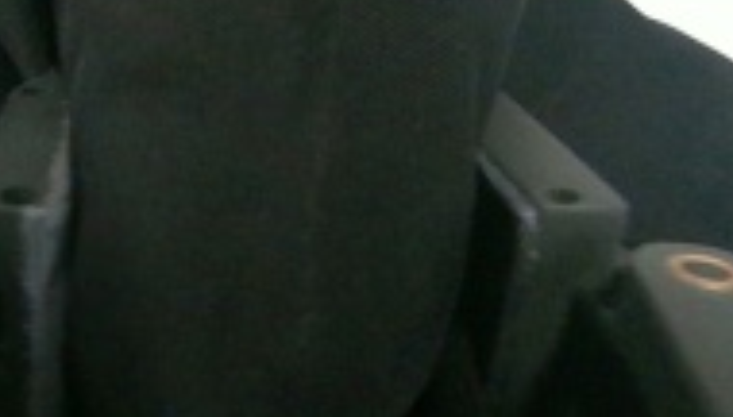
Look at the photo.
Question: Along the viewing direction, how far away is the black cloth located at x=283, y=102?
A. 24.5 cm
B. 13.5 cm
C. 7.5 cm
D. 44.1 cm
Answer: C

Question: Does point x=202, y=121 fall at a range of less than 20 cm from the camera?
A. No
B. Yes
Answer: B

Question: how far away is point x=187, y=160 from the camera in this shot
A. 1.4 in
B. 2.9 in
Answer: B

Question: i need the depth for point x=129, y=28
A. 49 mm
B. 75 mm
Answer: B

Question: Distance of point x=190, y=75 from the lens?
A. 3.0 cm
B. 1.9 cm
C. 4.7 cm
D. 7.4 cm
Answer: D

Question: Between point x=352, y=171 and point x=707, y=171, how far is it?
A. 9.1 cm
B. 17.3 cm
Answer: A

